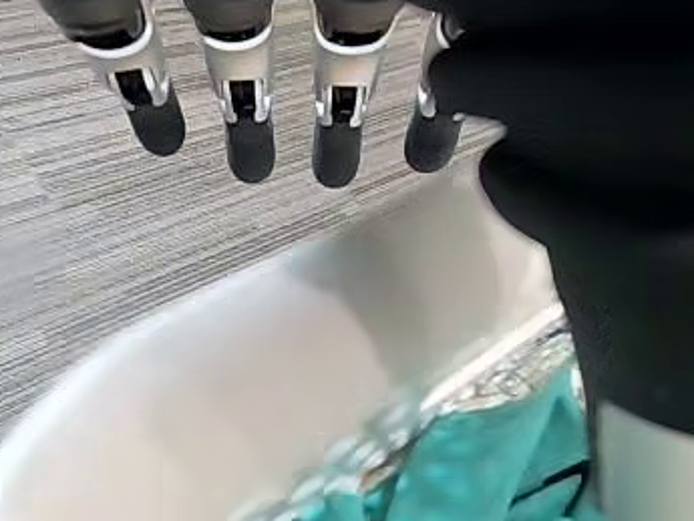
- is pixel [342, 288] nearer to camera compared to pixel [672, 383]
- no
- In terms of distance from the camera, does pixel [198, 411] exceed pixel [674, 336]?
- yes
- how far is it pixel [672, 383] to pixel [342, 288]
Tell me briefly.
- The straight-line distance between pixel [672, 383] and pixel [342, 288] is 0.072 m.
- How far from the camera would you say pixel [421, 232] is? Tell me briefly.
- Along the camera's viewing axis, pixel [421, 232] is 0.135 m out.
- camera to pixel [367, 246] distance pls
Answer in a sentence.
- In this image, the depth of pixel [367, 246] is roughly 0.132 m.
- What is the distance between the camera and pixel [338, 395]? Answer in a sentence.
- From the look of it, pixel [338, 395] is 0.137 m from the camera.
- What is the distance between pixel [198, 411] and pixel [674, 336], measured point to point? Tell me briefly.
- The distance from pixel [198, 411] to pixel [674, 336] is 0.090 m.
